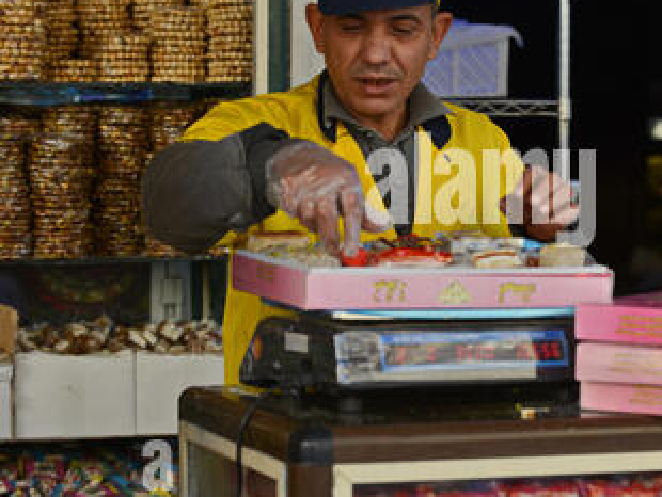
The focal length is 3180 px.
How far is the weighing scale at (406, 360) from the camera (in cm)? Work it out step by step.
Opposite edges: (245, 354), (574, 354)
Real size ≈ 28.8 cm
Size in the image = 574 - 245 = 329 px
Depth = focal length · real size / size in the image = 3180 · 28.8 / 329 = 278.4 cm
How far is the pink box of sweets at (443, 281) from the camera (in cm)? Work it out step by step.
Opposite edges: (230, 278), (612, 295)
Real size ≈ 33.5 cm
Size in the image = √((612 - 230)² + (295 - 278)²) = 382 px
Depth = focal length · real size / size in the image = 3180 · 33.5 / 382 = 278.9 cm
